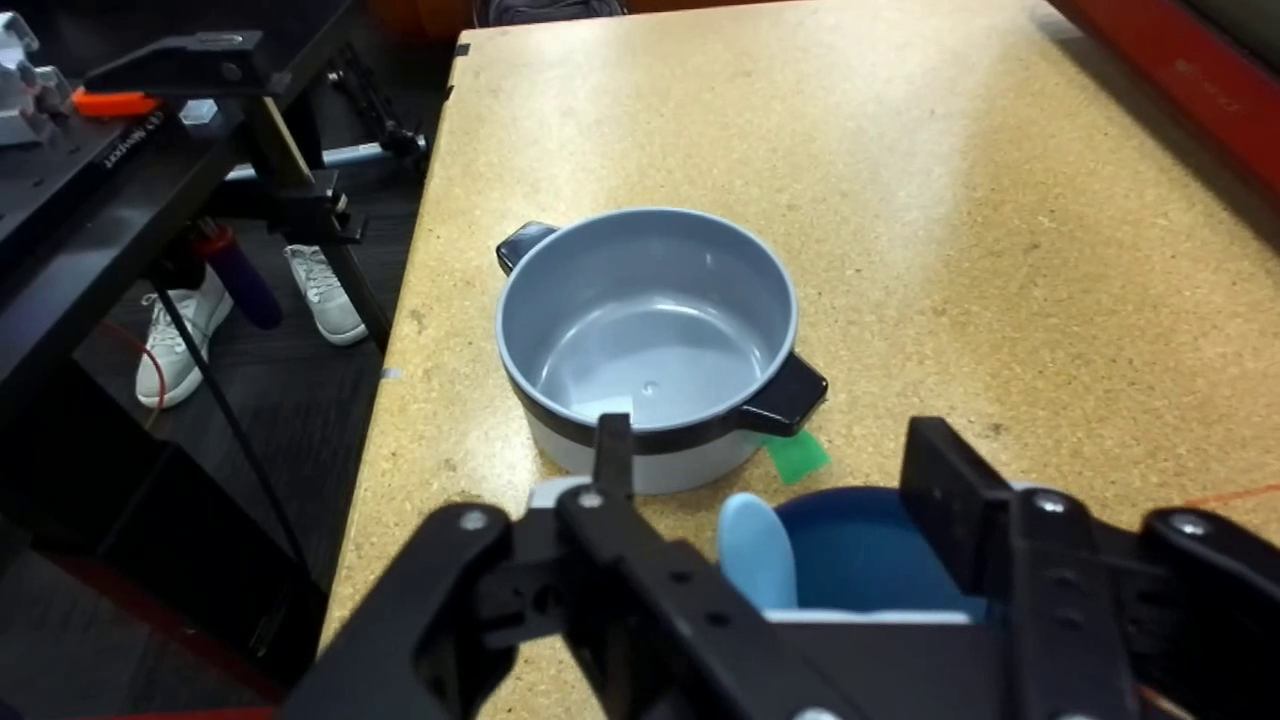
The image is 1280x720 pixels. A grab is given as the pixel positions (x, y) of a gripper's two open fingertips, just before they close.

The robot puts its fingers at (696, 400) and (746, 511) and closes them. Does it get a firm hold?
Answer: Yes

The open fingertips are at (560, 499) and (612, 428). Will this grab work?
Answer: Yes

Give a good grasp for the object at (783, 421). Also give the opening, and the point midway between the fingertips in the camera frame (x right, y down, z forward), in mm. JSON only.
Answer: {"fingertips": [[467, 390], [569, 372]], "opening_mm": 44, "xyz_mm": [-52, 8, 315]}

